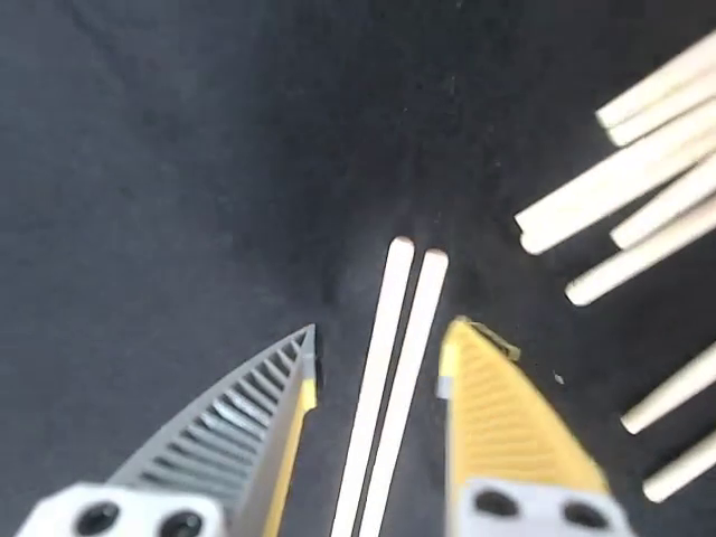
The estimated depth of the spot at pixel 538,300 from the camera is 0.123 meters.
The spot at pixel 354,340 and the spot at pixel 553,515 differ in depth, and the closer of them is the spot at pixel 553,515.
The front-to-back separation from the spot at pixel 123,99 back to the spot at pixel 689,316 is 0.020 meters.
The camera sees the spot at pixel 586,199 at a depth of 0.112 meters.
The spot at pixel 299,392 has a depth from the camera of 0.111 meters.
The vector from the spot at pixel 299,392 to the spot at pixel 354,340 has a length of 0.023 meters.
